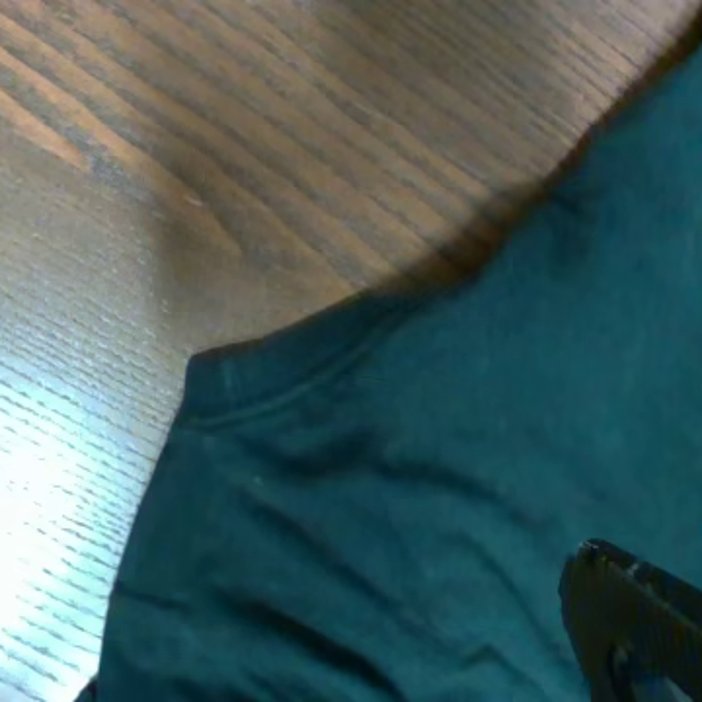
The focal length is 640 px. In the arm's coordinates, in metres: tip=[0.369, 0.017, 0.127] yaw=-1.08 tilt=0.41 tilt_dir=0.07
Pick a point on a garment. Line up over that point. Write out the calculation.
Garment: at (624, 396)
Spot straight below the gripper: (199, 412)
Offset right in the image ≈ 0.170 m
Offset up in the image ≈ 0.002 m
Image right, in the arm's axes = (cos(yaw), sin(yaw)) = (cos(-1.08), sin(-1.08)) = (0.471, -0.882)
Image up, in the arm's axes = (-sin(yaw), cos(yaw)) = (0.882, 0.471)
Move = offset right × image right + offset up × image up = 0.170 × (0.471, -0.882) + 0.002 × (0.882, 0.471) = (0.082, -0.149) m
Goal = tip + move = (0.369, 0.017) + (0.082, -0.149) = (0.451, -0.132) m
Length of the move = √(0.082² + (-0.149)²) = 0.170 m
Already lined up (within 0.02 m)? 0.170 ≥ 0.02, so no
